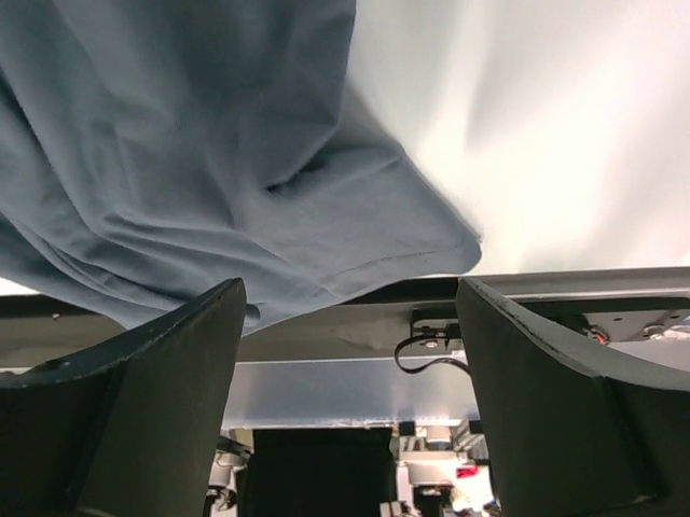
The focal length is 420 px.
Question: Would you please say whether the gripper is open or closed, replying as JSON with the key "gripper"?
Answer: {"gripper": "open"}

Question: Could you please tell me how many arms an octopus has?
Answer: An octopus has eight arms.

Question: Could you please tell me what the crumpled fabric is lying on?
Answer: On a white surface

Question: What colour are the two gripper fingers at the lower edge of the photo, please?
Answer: The gripper fingers are black or very dark grey.

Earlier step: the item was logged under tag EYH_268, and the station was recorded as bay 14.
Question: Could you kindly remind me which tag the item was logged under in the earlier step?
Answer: The item was logged under tag EYH_268.

Question: Between the point at (437, 129) and the point at (199, 270), how much farther out is the latter? (Unit: centimeters) A rough figure will do. Number only.
Answer: 9

